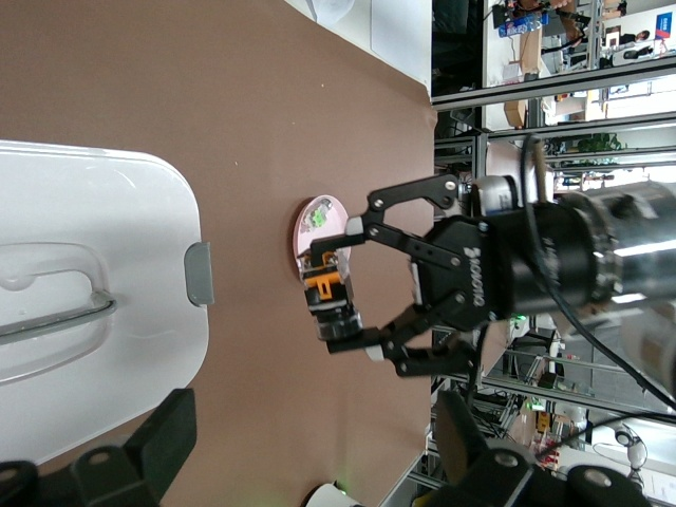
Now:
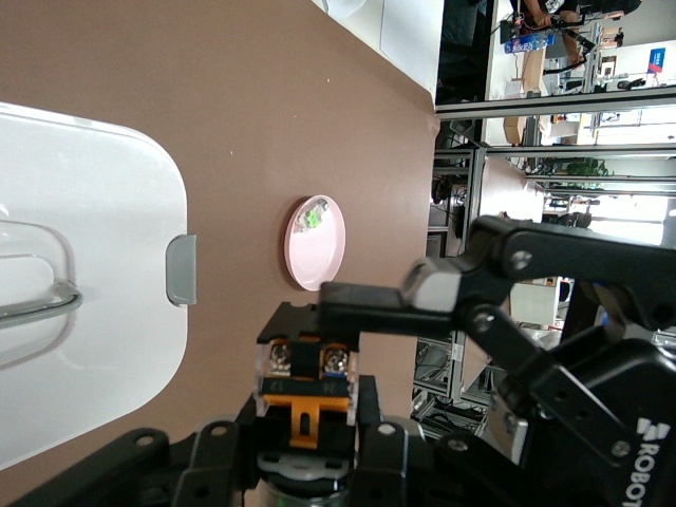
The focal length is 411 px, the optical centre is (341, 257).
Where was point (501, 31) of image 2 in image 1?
[493, 15]
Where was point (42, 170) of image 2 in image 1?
[76, 197]
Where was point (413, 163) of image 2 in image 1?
[413, 155]
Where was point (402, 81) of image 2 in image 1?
[396, 78]
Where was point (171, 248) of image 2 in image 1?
[188, 255]
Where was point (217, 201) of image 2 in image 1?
[226, 209]
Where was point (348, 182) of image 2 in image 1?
[349, 180]
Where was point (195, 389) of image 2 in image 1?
[221, 384]
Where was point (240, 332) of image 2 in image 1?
[258, 329]
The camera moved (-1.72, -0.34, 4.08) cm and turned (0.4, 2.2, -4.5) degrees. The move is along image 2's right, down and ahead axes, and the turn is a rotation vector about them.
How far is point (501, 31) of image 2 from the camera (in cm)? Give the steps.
In image 1: (493, 15)
Lens distortion: small
With the camera's turn undone = (493, 15) rotated by (-0.4, -2.2, 4.5) degrees = (493, 34)
Disparity in x = 493 - 501 = -8 px, too small to triangulate
Estimated depth ≈ 188.9 cm
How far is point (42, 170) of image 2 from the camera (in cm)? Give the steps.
In image 1: (76, 197)
Lens distortion: small
With the camera's turn undone = (76, 197) rotated by (-0.4, -2.2, 4.5) degrees = (59, 177)
Disparity in x = 59 - 42 = 17 px
Pixels from centre = 59 - 341 = -282 px
Depth = (focal length * move right - pixels from centre * move ahead) / disparity = (411 * (-1.72) - (-282) * 4.08) / 17 = (-706.92 - (-1150.56)) / 17 = 443.64 / 17 = 26.1 cm
